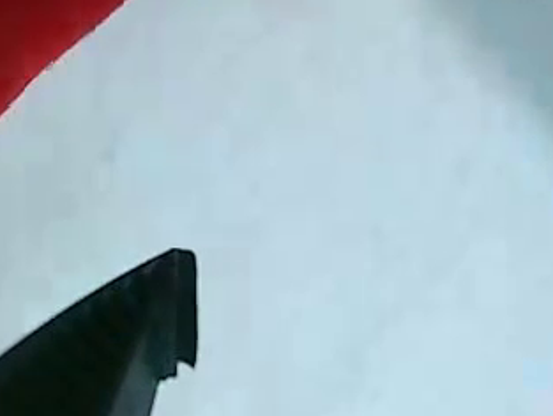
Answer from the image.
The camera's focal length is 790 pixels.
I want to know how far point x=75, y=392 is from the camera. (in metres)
0.098 m

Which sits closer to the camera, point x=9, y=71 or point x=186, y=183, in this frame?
point x=9, y=71

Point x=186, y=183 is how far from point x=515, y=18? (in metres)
0.095 m

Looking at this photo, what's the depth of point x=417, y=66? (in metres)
0.204 m

